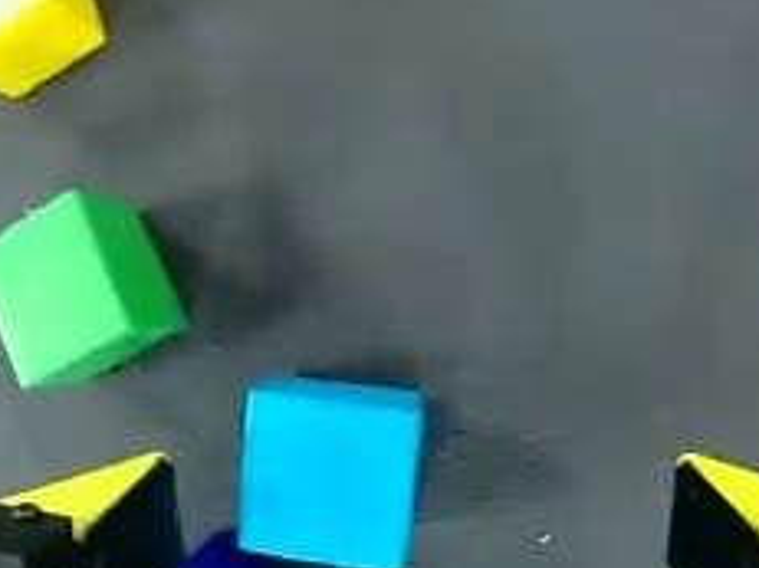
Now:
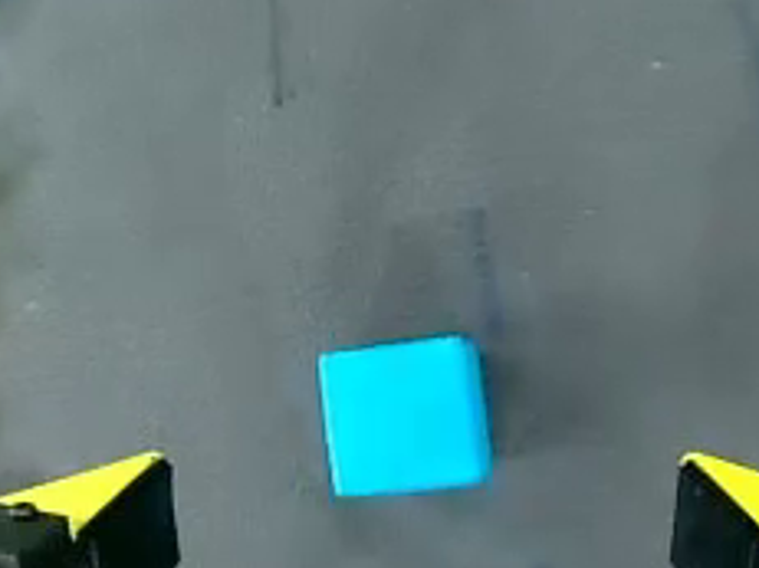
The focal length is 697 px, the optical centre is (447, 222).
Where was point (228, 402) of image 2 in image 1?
[577, 83]
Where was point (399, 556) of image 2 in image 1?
[758, 262]
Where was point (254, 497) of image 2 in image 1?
[605, 193]
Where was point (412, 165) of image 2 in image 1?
out of view
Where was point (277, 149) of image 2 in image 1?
out of view
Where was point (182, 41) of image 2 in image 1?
out of view
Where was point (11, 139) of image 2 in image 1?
out of view
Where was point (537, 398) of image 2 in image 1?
out of view
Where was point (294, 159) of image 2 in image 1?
out of view
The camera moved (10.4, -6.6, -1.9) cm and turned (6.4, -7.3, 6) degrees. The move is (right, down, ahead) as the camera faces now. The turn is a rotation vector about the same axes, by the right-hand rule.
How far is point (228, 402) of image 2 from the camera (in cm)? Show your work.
Match in image 1: (577, 83)
Lens distortion: too large to triangulate
Depth ≈ 17.2 cm
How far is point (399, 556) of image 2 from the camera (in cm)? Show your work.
Match in image 1: (758, 262)
Lens distortion: too large to triangulate
Depth ≈ 15.8 cm
